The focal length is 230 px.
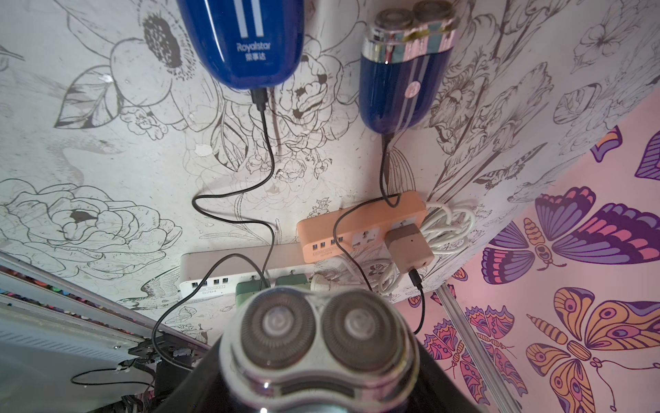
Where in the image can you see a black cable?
(270,151)

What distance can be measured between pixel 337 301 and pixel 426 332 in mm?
876

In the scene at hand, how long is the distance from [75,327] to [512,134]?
0.60m

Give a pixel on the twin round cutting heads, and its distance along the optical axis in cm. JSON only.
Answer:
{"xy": [359, 332], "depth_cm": 6.4}

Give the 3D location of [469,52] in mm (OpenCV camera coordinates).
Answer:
(116, -108, 178)

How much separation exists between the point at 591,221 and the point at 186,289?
640 millimetres

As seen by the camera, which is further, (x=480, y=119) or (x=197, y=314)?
(x=197, y=314)

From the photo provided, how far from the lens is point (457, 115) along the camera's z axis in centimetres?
22.2

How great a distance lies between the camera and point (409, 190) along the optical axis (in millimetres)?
295

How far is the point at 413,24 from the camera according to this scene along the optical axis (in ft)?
0.41

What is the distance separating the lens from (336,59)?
0.503ft

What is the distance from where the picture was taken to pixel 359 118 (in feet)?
0.63

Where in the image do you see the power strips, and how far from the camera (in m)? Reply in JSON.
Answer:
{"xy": [360, 229], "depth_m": 0.270}

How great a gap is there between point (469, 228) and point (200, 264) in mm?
396

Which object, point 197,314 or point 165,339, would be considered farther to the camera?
point 165,339

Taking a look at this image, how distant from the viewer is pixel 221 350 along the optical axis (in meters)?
0.06

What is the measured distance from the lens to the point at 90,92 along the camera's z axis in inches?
5.08

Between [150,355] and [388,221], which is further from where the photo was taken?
[150,355]

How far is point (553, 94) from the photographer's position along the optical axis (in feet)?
0.79

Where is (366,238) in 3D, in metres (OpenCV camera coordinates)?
(0.059, 0.042, 0.289)
